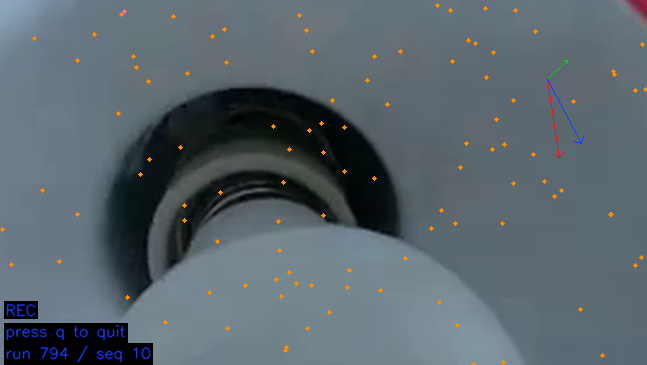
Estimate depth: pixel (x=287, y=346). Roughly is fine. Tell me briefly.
The estimated depth of pixel (x=287, y=346) from the camera is 8 cm.
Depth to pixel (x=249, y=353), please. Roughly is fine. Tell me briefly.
Seen from the camera, pixel (x=249, y=353) lies at a depth of 8 cm.
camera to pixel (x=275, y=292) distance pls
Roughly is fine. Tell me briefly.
From the viewpoint of this photo, pixel (x=275, y=292) is 8 cm away.
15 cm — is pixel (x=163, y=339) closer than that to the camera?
Yep
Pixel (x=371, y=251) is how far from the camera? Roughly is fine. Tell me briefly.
Pixel (x=371, y=251) appears at a camera distance of 9 cm.
